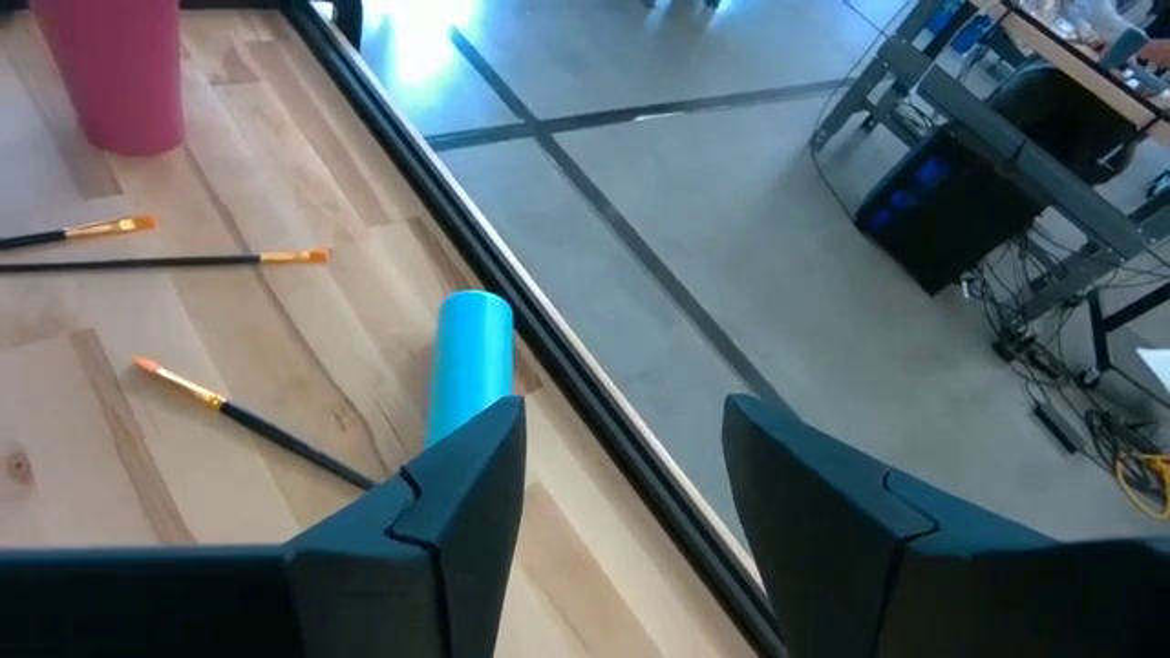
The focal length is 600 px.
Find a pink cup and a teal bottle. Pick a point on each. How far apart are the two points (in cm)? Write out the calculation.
Pink cup: pixel (119, 75), depth: about 36.0 cm
Teal bottle: pixel (472, 357), depth: about 35.6 cm
Gap across the image: about 27.6 cm
Depth gap = 36.0 - 35.6 = 0.4 cm
Straight-line distance = sqrt(gap across the image^2 + depth gap^2) = sqrt(27.6^2 + 0.4^2) = 27.6 cm
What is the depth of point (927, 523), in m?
0.061
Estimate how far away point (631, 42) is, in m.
2.710
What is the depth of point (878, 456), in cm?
172.4
